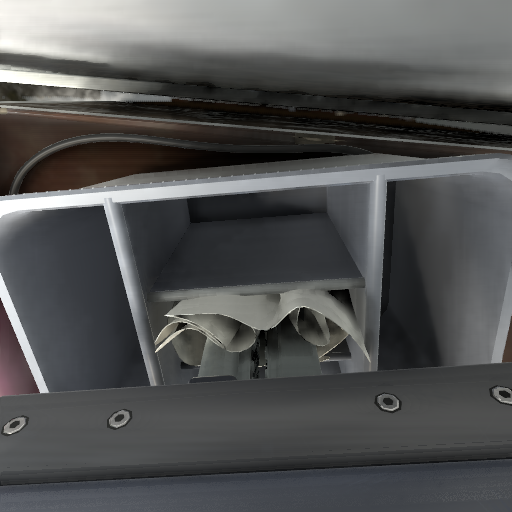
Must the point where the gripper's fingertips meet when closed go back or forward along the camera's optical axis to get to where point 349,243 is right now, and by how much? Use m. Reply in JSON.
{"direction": "back", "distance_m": 0.040}

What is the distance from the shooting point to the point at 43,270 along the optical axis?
0.12 metres

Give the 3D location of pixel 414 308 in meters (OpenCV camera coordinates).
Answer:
(0.068, 0.023, 0.156)

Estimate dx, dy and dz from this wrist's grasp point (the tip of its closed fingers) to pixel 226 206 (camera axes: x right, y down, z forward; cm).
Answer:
(-1.6, -3.5, 0.7)

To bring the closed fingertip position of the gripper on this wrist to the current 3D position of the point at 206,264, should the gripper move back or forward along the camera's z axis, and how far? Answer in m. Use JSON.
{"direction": "back", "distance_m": 0.037}

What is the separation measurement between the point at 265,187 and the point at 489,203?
6.3cm

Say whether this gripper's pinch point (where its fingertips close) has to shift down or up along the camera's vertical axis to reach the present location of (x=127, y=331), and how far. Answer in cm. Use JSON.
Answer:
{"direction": "down", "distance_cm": 2.4}

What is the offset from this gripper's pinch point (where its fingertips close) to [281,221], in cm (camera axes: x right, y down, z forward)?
(0.9, -2.7, 0.0)

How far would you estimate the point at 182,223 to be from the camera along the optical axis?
0.16 m

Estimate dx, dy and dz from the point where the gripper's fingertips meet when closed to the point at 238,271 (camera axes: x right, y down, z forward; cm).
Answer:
(-0.8, -0.6, -4.4)

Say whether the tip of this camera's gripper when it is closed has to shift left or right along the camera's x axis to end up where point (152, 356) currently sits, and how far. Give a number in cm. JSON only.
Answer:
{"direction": "left", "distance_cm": 3.4}

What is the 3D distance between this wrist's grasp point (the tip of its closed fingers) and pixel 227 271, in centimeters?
4.6

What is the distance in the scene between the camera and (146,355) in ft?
0.36

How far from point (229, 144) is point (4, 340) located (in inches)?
5.47

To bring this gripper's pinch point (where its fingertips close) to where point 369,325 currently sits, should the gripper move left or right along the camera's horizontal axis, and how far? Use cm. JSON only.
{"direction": "right", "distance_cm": 3.0}

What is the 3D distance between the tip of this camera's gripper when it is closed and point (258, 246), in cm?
3.0

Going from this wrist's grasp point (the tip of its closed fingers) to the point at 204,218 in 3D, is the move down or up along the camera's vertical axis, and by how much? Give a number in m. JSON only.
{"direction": "up", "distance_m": 0.029}

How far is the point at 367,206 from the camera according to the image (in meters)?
0.10

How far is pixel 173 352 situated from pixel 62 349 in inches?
1.44

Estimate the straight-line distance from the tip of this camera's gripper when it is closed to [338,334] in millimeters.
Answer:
44
